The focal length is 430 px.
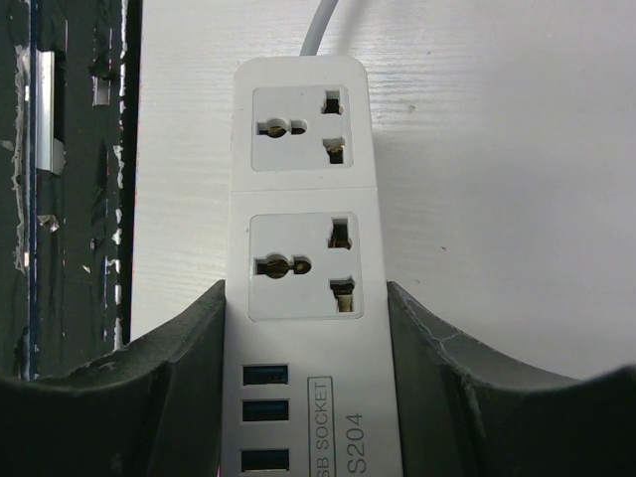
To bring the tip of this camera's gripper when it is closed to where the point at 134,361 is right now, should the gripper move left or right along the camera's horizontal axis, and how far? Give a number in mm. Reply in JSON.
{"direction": "left", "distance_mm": 31}

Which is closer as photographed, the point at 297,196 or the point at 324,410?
the point at 324,410

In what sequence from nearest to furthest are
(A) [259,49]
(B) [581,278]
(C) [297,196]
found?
1. (C) [297,196]
2. (B) [581,278]
3. (A) [259,49]

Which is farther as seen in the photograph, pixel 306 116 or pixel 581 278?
pixel 581 278

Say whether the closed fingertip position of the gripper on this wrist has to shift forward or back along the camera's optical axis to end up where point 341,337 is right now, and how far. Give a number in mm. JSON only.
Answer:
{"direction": "back", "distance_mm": 27}

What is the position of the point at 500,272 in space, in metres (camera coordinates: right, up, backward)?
(0.088, -0.017, -0.207)

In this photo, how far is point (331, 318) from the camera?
0.12m

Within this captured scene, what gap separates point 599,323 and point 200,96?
230mm

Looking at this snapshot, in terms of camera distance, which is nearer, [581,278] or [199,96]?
[581,278]

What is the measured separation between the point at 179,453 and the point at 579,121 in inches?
8.20

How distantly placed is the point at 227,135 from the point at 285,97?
0.296 ft

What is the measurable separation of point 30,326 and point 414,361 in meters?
0.26

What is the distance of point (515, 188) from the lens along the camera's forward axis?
204mm

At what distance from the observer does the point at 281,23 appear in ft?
0.73

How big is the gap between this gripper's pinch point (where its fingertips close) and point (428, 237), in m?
0.09

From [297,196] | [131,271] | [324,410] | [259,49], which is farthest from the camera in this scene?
[131,271]

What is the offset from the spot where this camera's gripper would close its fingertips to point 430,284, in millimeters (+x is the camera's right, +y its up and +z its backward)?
(59, -6, -65)

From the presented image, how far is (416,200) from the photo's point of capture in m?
0.21

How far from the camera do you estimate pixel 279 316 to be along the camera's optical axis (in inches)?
4.91

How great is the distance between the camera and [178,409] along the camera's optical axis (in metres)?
0.08

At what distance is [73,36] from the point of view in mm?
246

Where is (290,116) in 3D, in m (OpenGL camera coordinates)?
(-0.009, 0.042, -0.148)

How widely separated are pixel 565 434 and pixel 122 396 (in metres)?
0.06

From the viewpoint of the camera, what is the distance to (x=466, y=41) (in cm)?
20.4

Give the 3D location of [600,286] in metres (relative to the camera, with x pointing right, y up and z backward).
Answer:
(0.131, -0.022, -0.199)

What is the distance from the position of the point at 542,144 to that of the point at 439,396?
161 millimetres

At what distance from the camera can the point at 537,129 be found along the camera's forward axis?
0.656 feet
